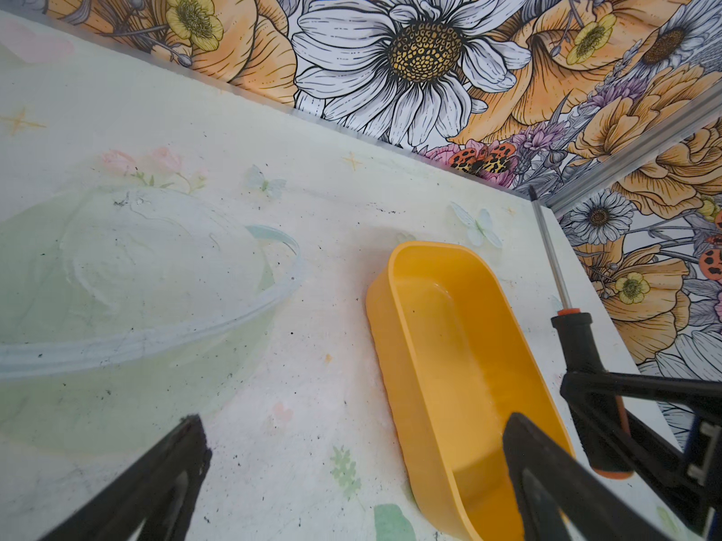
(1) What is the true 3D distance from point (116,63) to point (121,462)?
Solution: About 357 mm
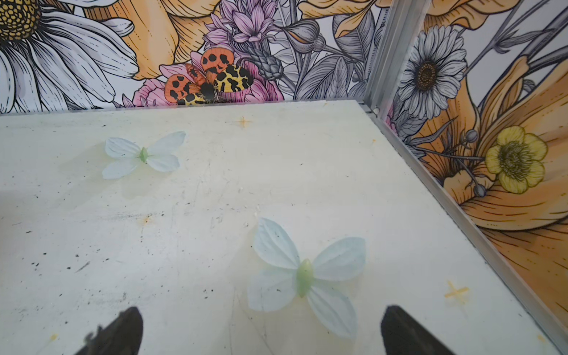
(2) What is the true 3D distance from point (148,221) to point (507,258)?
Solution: About 387 mm
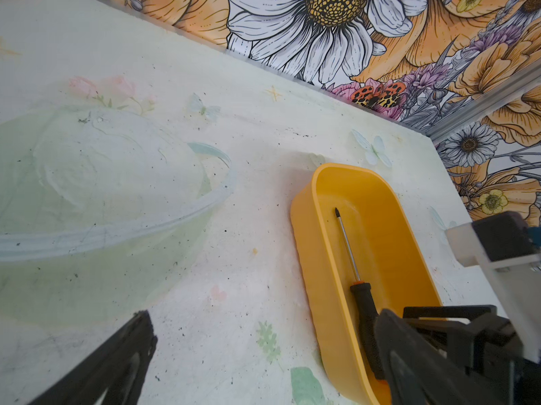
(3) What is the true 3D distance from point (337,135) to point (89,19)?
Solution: About 412 mm
